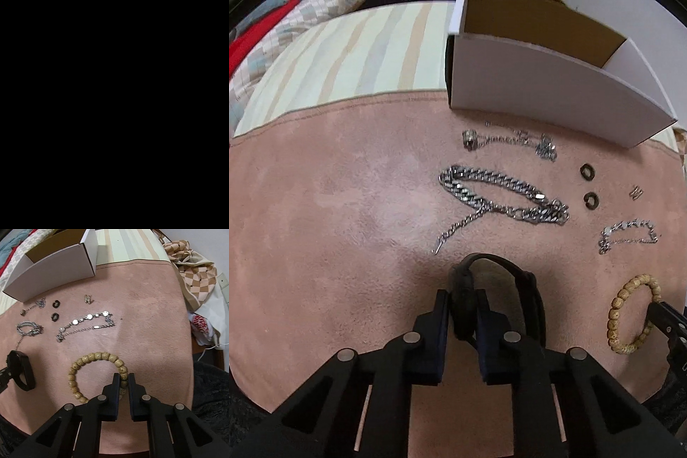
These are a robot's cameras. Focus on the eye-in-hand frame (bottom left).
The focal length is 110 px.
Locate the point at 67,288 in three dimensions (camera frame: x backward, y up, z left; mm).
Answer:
(-161, 97, 86)

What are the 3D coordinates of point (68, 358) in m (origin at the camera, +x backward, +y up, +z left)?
(-0.145, -0.020, 0.067)

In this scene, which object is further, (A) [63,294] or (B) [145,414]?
(A) [63,294]

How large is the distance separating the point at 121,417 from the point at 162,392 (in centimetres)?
6.8

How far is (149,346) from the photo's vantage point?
13.5 centimetres

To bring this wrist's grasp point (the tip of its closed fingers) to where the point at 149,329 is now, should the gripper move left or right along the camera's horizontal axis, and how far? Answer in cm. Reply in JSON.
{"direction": "right", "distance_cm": 3.4}

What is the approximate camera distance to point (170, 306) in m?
0.14

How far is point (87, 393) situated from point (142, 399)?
9.0 cm

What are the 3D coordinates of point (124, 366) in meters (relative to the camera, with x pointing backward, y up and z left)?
(-0.135, -0.029, -0.013)

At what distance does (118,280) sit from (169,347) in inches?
4.95

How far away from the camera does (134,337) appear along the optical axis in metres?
0.14

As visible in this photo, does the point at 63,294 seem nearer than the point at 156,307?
No

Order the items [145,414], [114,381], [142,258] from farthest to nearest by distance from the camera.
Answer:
1. [142,258]
2. [114,381]
3. [145,414]

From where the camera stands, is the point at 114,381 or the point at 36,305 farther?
the point at 36,305

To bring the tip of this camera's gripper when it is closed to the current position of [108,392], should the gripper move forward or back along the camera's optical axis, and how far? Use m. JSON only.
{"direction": "back", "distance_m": 0.039}

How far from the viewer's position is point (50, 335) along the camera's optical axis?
0.502 feet

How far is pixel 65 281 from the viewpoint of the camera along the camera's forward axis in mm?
149

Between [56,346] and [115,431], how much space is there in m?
0.16

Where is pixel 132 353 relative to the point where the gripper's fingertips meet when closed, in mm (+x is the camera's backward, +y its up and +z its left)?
(-9, 29, -11)

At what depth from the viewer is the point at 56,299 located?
16.1cm

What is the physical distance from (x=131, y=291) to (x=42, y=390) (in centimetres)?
21.8

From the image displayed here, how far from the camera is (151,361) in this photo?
0.13 meters

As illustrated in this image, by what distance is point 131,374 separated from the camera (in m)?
0.12

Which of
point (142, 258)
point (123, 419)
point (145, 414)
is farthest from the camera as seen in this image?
point (142, 258)

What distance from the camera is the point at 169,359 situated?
13.0 cm

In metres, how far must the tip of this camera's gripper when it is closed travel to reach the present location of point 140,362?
0.03

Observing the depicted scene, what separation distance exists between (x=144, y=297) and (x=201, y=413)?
0.849 feet
